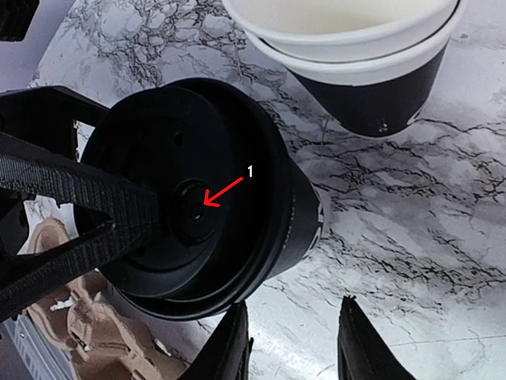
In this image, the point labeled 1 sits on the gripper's left.
